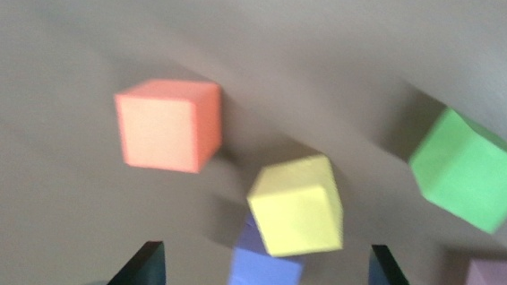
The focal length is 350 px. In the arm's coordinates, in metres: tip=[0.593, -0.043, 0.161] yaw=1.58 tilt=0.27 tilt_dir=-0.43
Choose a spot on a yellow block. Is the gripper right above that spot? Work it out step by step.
Yellow block: pixel (296, 205)
Spot straight below the gripper: (299, 138)
Offset right in the image ≈ 0.002 m
Offset up in the image ≈ -0.036 m
Image right, in the arm's axes = (cos(yaw), sin(yaw)) = (cos(1.58), sin(1.58)) = (-0.009, 1.000)
Image up, in the arm's axes = (-sin(yaw), cos(yaw)) = (-1.000, -0.009)
Move = offset right × image right + offset up × image up = 0.002 × (-0.009, 1.000) + (-0.036) × (-1.000, -0.009) = (0.036, 0.002) m
New position = tip + move = (0.593, -0.043) + (0.036, 0.002) = (0.629, -0.041) m
Distance to move = √(0.036² + 0.002²) = 0.036 m
Lined up (within 0.02 m)? 0.036 ≥ 0.02, so no
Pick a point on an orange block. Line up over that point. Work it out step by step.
Orange block: pixel (167, 118)
Spot straight below the gripper: (299, 138)
Offset right in the image ≈ -0.096 m
Offset up in the image ≈ 0.036 m
Image right, in the arm's axes = (cos(yaw), sin(yaw)) = (cos(1.58), sin(1.58)) = (-0.009, 1.000)
Image up, in the arm's axes = (-sin(yaw), cos(yaw)) = (-1.000, -0.009)
Move = offset right × image right + offset up × image up = -0.096 × (-0.009, 1.000) + 0.036 × (-1.000, -0.009) = (-0.035, -0.096) m
New position = tip + move = (0.593, -0.043) + (-0.035, -0.096) = (0.558, -0.139) m
Distance to move = √((-0.035)² + (-0.096)²) = 0.102 m
Lined up to begin with (within 0.02 m)? 0.102 ≥ 0.02, so no
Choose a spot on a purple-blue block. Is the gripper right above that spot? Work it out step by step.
Purple-blue block: pixel (263, 280)
Spot straight below the gripper: (299, 138)
Offset right in the image ≈ -0.028 m
Offset up in the image ≈ -0.116 m
Image right, in the arm's axes = (cos(yaw), sin(yaw)) = (cos(1.58), sin(1.58)) = (-0.009, 1.000)
Image up, in the arm's axes = (-sin(yaw), cos(yaw)) = (-1.000, -0.009)
Move = offset right × image right + offset up × image up = -0.028 × (-0.009, 1.000) + (-0.116) × (-1.000, -0.009) = (0.116, -0.027) m
New position = tip + move = (0.593, -0.043) + (0.116, -0.027) = (0.709, -0.070) m
Distance to move = √(0.116² + (-0.027)²) = 0.119 m
Lined up (within 0.02 m)? 0.119 ≥ 0.02, so no
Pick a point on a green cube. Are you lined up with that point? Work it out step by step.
Green cube: pixel (468, 171)
Spot straight below the gripper: (299, 138)
Offset right in the image ≈ 0.128 m
Offset up in the image ≈ 0.001 m
Image right, in the arm's axes = (cos(yaw), sin(yaw)) = (cos(1.58), sin(1.58)) = (-0.009, 1.000)
Image up, in the arm's axes = (-sin(yaw), cos(yaw)) = (-1.000, -0.009)
Move = offset right × image right + offset up × image up = 0.128 × (-0.009, 1.000) + 0.001 × (-1.000, -0.009) = (-0.002, 0.128) m
New position = tip + move = (0.593, -0.043) + (-0.002, 0.128) = (0.591, 0.085) m
Distance to move = √((-0.002)² + 0.128²) = 0.128 m
Lined up (within 0.02 m)? 0.128 ≥ 0.02, so no
